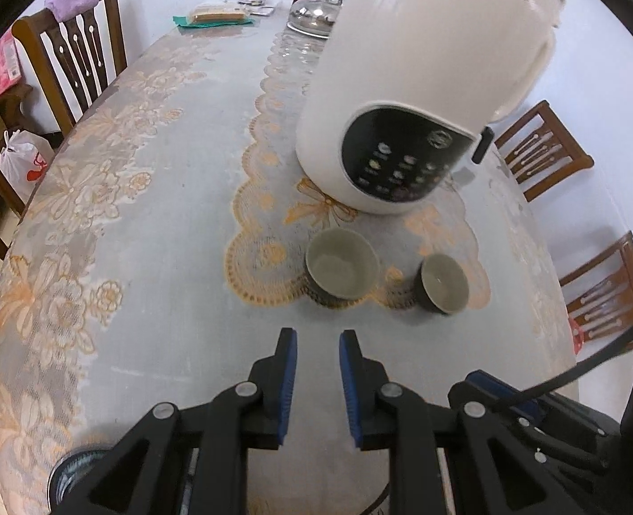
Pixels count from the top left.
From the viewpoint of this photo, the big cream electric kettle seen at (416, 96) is 14.9 cm away.
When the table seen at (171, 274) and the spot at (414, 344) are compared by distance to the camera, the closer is the table seen at (171, 274).
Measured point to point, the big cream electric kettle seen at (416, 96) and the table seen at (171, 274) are 21.9 cm apart.
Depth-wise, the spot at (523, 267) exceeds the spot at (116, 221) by 14.1 cm.
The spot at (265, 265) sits 21.8 cm from the camera.
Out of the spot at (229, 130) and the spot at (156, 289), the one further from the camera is the spot at (229, 130).
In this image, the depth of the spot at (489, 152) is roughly 49.2 cm.
